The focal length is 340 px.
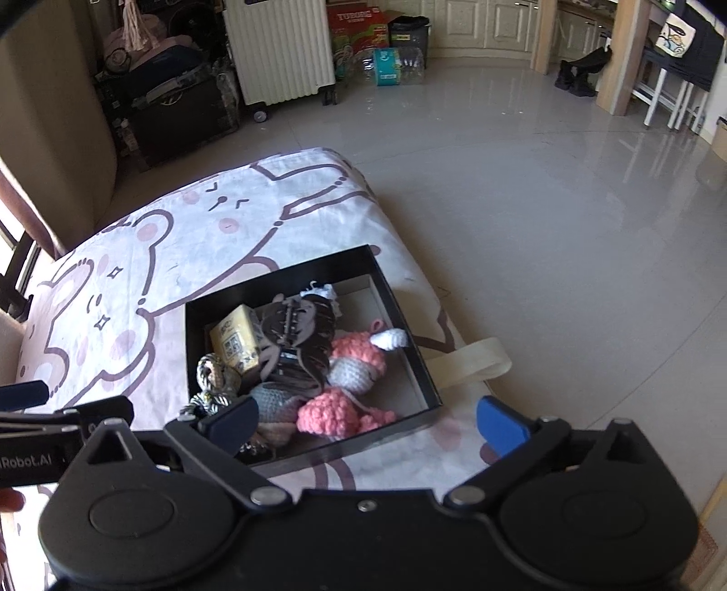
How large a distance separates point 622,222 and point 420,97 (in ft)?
2.880

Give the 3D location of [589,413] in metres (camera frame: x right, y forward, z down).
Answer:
(0.360, 0.452, 0.162)

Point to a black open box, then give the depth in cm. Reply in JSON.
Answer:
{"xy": [409, 345], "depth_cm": 28.4}

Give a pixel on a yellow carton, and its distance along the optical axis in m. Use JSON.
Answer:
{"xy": [236, 341], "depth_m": 0.317}

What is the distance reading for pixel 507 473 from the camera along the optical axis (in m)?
0.061

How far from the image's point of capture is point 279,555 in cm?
4.1

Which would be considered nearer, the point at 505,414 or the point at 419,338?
the point at 505,414

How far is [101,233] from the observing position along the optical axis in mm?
506

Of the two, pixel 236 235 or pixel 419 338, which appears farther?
pixel 236 235

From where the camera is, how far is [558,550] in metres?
0.037

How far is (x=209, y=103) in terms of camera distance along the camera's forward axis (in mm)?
907

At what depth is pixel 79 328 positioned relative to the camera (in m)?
0.391

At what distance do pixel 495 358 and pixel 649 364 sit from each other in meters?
0.446

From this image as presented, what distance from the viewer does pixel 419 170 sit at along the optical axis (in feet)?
2.667

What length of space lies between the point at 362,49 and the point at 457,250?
3.920ft

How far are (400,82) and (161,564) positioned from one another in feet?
5.025

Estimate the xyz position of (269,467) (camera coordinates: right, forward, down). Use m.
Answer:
(-0.081, 0.245, 0.123)

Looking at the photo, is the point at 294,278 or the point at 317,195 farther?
the point at 317,195

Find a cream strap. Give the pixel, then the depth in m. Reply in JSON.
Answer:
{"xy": [472, 363], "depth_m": 0.324}

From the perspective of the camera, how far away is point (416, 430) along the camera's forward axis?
0.939ft
